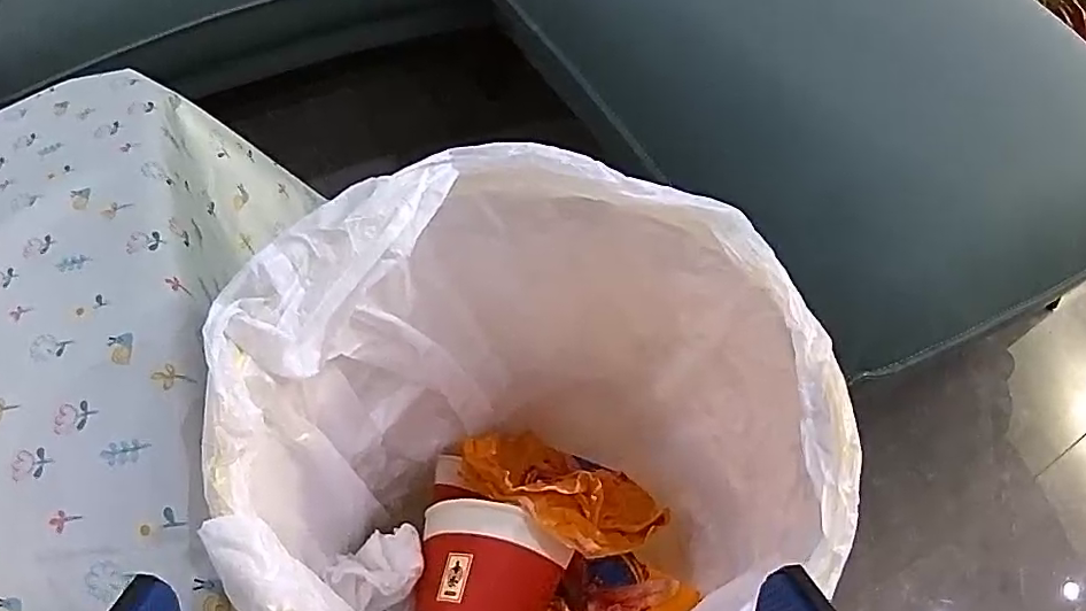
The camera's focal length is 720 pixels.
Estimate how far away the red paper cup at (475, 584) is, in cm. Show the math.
Actual size ~ 6.9 cm
Edge pixels: (422, 577), (552, 595)
Size in the image = sqrt((552 - 422)**2 + (595 - 577)**2) = 131 px
Distance from the camera = focal length * actual size / size in the image = 720 * 6.9 / 131 = 37.9 cm
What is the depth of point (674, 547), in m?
0.391
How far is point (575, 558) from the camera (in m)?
0.386
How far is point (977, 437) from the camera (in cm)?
76.3
